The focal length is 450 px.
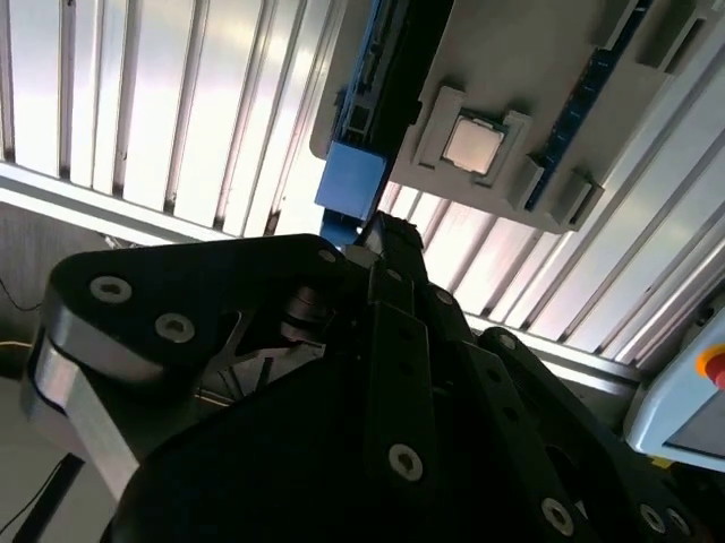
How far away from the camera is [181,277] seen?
8.4 centimetres

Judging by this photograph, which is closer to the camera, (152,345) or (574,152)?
(152,345)

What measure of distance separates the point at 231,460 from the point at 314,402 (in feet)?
0.061

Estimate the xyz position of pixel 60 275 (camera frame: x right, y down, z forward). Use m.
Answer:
(-0.048, 0.001, 0.071)

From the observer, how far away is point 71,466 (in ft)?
3.418

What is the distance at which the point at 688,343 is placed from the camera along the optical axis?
380mm

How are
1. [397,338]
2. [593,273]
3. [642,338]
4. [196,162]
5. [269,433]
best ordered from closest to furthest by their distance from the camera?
[269,433], [397,338], [196,162], [593,273], [642,338]

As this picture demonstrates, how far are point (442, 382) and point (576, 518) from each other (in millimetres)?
39

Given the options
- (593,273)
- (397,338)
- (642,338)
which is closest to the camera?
(397,338)

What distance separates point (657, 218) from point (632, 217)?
2.0 cm

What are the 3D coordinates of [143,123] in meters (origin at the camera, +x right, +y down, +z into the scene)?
(-0.156, -0.105, 0.321)

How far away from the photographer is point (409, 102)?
15.8 cm

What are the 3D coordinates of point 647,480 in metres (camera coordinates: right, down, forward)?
(0.057, 0.042, 0.088)

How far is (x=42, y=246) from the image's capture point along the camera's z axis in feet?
4.449

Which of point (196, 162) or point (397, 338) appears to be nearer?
point (397, 338)

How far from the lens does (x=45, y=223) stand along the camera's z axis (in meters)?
1.315

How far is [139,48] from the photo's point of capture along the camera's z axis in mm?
294

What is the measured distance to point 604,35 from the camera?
0.263m

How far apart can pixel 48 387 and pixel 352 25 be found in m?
0.268

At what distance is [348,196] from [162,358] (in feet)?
0.380

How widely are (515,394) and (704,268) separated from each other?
376 millimetres

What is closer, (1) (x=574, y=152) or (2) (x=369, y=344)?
(2) (x=369, y=344)

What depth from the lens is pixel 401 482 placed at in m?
0.062
